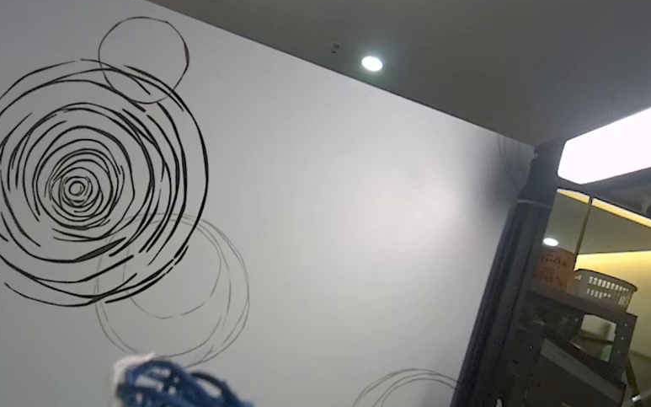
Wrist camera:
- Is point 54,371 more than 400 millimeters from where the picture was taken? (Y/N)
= Y.
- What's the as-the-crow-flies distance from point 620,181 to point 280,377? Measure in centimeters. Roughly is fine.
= 44
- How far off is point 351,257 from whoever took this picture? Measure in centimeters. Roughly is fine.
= 77
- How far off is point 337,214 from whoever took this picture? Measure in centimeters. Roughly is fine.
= 77
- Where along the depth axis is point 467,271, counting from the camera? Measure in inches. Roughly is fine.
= 31
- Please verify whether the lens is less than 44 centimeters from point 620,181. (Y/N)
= N.
